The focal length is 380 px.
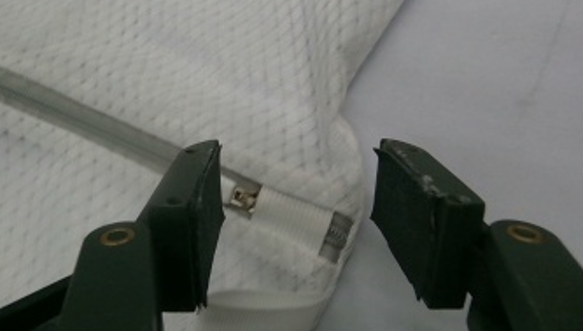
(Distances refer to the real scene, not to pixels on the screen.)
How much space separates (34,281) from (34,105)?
7.0 centimetres

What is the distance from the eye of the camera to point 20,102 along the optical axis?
0.151 meters

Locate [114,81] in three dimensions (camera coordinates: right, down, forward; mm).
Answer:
(-71, -34, 148)

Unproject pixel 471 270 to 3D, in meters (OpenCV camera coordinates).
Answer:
(0.036, 0.021, 0.077)

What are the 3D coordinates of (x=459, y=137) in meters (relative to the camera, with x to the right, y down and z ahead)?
(0.058, -0.010, 0.133)

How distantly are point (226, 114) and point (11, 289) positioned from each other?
9.5 cm

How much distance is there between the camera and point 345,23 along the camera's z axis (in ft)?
0.457

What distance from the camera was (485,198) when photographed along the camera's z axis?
12.4cm

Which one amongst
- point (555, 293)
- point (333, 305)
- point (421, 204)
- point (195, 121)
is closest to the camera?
point (555, 293)

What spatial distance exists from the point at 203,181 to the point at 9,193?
0.105 meters

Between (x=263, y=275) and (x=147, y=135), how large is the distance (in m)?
0.067

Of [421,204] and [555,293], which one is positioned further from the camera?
[421,204]

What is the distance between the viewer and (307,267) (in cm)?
12.0

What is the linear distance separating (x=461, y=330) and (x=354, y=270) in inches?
1.32

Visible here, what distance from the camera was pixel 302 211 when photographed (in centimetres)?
12.5

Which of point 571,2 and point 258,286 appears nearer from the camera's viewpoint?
point 258,286

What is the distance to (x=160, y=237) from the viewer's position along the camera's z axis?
7.1cm

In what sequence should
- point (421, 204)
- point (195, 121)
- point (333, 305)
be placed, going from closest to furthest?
point (421, 204), point (333, 305), point (195, 121)

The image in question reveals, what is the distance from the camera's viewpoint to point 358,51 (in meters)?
0.141

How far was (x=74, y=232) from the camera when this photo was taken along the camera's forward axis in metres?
0.131

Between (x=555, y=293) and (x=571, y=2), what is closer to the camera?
(x=555, y=293)

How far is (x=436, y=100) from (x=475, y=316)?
0.085 m

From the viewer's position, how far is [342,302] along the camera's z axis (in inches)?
4.58
